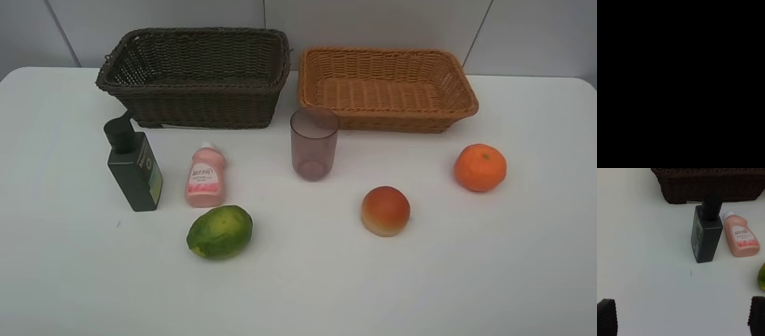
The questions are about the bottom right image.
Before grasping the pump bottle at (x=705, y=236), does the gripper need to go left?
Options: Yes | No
No
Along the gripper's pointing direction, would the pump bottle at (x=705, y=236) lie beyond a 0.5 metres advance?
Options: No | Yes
No
